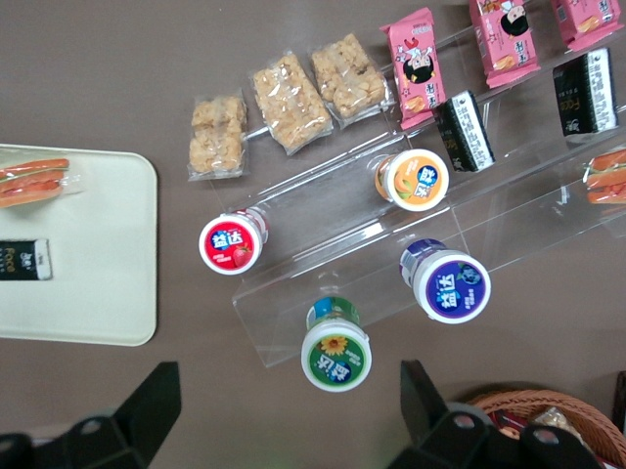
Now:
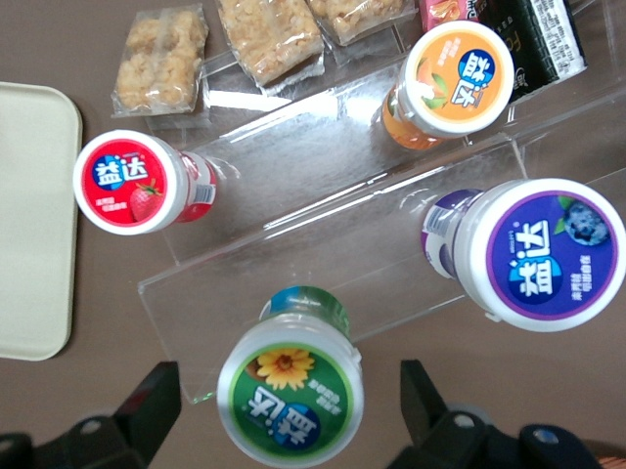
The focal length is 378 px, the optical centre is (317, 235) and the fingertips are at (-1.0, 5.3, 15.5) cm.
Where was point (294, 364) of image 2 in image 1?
[338, 343]
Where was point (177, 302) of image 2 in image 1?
[256, 308]
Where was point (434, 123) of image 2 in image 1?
[404, 206]
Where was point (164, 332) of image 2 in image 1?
[250, 327]
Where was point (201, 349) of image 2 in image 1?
[271, 335]
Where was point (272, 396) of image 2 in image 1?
[328, 358]
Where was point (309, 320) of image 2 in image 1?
[342, 322]
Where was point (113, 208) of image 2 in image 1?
[223, 260]
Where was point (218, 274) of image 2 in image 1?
[280, 290]
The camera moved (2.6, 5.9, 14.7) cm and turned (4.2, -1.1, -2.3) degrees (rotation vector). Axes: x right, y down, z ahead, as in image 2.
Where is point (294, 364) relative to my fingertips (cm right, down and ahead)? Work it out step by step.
Same point in image 1: (338, 343)
Lens distortion: small
Without the rotation = (338, 343) rotated by (-4.2, 1.1, 2.3) degrees = (341, 375)
Disparity in x = 341 - 294 = 47 px
Pixels from centre = 341 - 317 = 24 px
Depth = (focal length · move right - pixels from centre · move ahead) / disparity = (378 · 2.6 - 24 · 14.7) / 47 = (982.8 - 352.8) / 47 = 630 / 47 = 13.4 cm
Right of the camera = (x - centre x) · depth / focal length = (294 - 317) · 13.4 / 378 = -0.8 cm
Down from the camera = (y - centre y) · depth / focal length = (364 - 235) · 13.4 / 378 = 4.6 cm
Offset = (right, down, depth) - fingertips = (-0.8, 4.6, 13.4) - (-1.0, 5.3, 15.5) = (0.2, -0.7, -2.1) cm
Between the fingers? yes
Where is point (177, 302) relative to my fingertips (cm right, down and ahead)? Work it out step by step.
Same point in image 1: (256, 308)
Lens distortion: small
Without the rotation = (256, 308) rotated by (-4.2, 1.1, 2.3) degrees = (259, 335)
Disparity in x = 259 - 177 = 82 px
Pixels from centre = 259 - 317 = -58 px
Depth = (focal length · move right - pixels from centre · move ahead) / disparity = (378 · 2.6 - (-58) · 14.7) / 82 = (982.8 - (-852.6)) / 82 = 1835.4 / 82 = 22.4 cm
Right of the camera = (x - centre x) · depth / focal length = (177 - 317) · 22.4 / 378 = -8.3 cm
Down from the camera = (y - centre y) · depth / focal length = (302 - 235) · 22.4 / 378 = 4.0 cm
Offset = (right, down, depth) - fingertips = (-8.3, 4.0, 22.4) - (-1.0, 5.3, 15.5) = (-7.3, -1.3, 6.9) cm
Between the fingers? no
